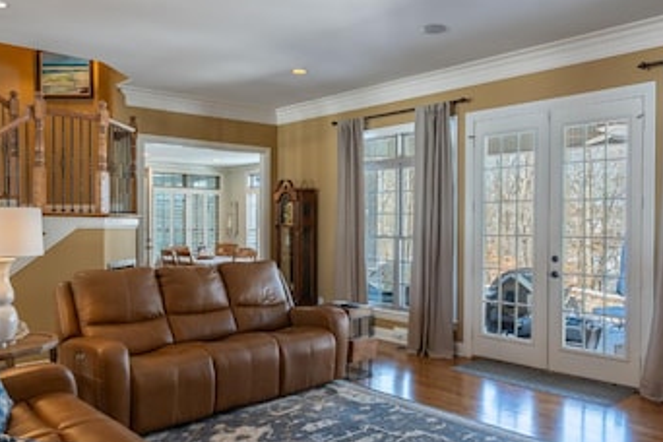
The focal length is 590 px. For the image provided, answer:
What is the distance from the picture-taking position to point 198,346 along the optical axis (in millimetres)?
3971

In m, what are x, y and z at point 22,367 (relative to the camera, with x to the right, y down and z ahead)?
(-1.51, 0.72, 2.93)

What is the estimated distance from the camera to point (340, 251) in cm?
672

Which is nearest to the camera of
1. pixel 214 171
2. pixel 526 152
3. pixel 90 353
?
pixel 90 353

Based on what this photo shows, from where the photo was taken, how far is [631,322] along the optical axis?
14.6 ft

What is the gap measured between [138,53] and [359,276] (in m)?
3.15

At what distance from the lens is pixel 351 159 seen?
656 cm

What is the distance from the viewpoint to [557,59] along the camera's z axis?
16.0ft

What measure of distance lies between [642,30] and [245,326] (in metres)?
3.71

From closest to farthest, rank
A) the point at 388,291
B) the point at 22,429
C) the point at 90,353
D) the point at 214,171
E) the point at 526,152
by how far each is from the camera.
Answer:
1. the point at 22,429
2. the point at 90,353
3. the point at 526,152
4. the point at 388,291
5. the point at 214,171

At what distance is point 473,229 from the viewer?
5.53 meters

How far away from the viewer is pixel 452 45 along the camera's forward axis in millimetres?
4903

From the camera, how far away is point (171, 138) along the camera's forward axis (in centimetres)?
683

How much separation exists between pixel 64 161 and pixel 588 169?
5238mm

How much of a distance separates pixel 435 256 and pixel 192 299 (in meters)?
2.44

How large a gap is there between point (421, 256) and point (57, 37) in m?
3.69

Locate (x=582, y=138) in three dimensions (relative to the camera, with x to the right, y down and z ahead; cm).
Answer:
(206, -67, 477)

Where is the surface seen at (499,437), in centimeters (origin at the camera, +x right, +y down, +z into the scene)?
(100, 128, 342)

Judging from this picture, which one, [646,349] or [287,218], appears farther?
[287,218]

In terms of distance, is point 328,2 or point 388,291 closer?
point 328,2

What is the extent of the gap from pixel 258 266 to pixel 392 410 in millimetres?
1609

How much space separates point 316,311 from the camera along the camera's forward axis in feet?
15.4
